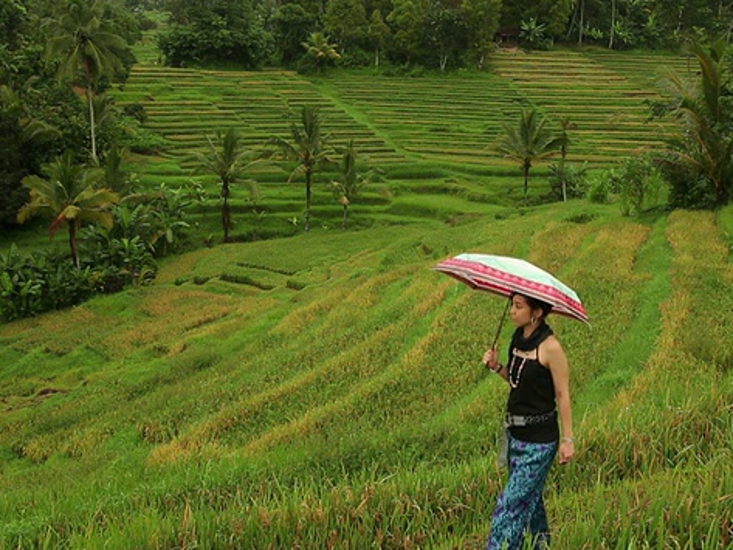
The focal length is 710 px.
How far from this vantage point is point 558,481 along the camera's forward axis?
4.13m

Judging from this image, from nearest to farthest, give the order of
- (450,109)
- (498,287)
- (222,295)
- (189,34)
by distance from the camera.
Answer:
(498,287) → (222,295) → (450,109) → (189,34)

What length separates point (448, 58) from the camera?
48.6 meters

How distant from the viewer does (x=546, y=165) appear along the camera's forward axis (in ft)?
108

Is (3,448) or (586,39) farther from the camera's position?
(586,39)

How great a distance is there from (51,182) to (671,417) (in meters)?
18.2

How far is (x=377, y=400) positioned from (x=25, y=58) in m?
30.2

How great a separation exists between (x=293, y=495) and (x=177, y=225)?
2143 cm

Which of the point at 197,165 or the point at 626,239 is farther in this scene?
the point at 197,165

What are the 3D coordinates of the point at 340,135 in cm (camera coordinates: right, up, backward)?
(-128, 686, -3506)

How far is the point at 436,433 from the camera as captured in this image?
5969mm

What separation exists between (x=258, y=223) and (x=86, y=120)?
8.51m

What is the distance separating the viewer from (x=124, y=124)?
3206 centimetres

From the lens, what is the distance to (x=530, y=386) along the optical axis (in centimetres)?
331

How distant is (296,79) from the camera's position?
1806 inches

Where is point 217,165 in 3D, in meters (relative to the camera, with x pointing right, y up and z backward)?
(-4.89, 3.63, -23.79)

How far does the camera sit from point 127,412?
9.88 meters

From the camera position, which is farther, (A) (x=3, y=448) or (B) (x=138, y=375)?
(B) (x=138, y=375)

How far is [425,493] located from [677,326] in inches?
197

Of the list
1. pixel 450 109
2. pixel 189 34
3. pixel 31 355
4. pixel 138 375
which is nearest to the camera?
pixel 138 375

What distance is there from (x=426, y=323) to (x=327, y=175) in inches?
853

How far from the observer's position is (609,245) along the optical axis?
483 inches

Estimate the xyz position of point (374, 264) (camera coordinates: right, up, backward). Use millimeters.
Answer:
(211, 284, -18570)
